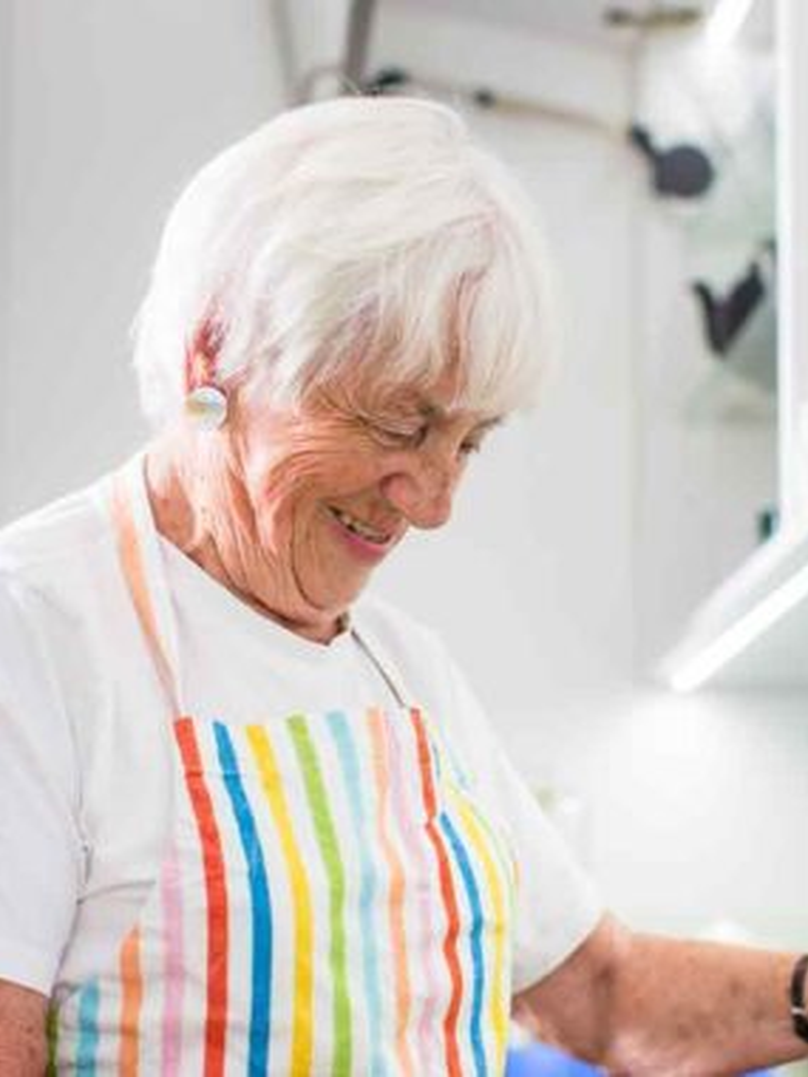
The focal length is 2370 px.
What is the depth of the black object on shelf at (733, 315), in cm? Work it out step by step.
Opposite edges: (695, 280), (722, 358)
Actual size: about 10.6 cm
Size in pixels = sqrt((722 - 695)^2 + (358 - 280)^2) = 83 px
Distance = focal length * actual size / size in pixels = 2370 * 10.6 / 83 = 302.7 cm
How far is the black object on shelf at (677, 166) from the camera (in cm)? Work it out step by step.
Opposite edges: (628, 138), (715, 170)
Actual size: about 12.6 cm
Size in pixels = sqrt((715 - 628)^2 + (170 - 138)^2) = 93 px
Distance = focal length * actual size / size in pixels = 2370 * 12.6 / 93 = 321.1 cm
